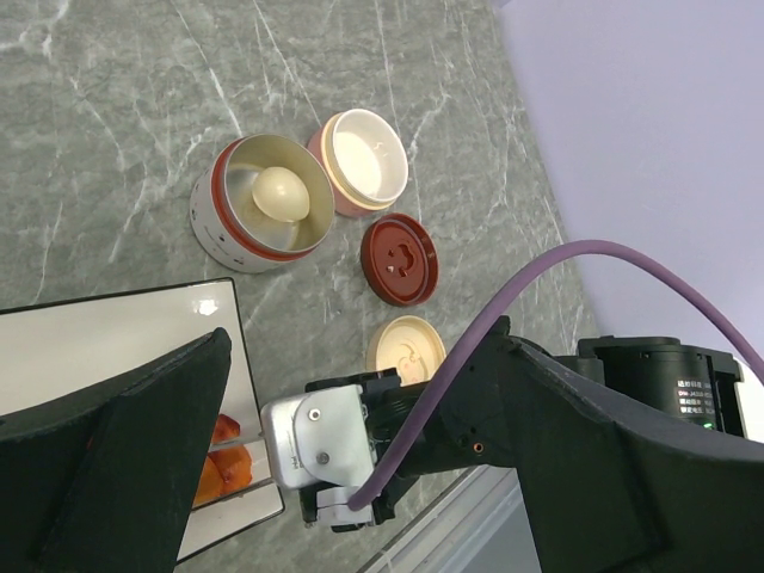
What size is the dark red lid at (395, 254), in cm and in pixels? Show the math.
Physical span ~ 11.7 cm
Opposite edges: (378, 219), (420, 303)
Span in the image = sqrt((420 - 378)**2 + (303 - 219)**2) = 94 px
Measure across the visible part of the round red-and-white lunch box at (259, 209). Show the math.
Physical span ~ 13.1 cm
Opposite edges: (212, 256), (312, 157)
Span in the image = sqrt((312 - 212)**2 + (256 - 157)**2) = 141 px
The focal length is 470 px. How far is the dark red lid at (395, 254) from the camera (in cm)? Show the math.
Distance from the camera = focal length * physical span / span in the image = 470 * 11.7 / 94 = 58.5 cm
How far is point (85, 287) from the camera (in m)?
0.365
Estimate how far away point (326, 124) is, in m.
0.505
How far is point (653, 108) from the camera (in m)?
0.804
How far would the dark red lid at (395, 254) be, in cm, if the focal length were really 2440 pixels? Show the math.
Distance from the camera = focal length * physical span / span in the image = 2440 * 11.7 / 94 = 303.7 cm
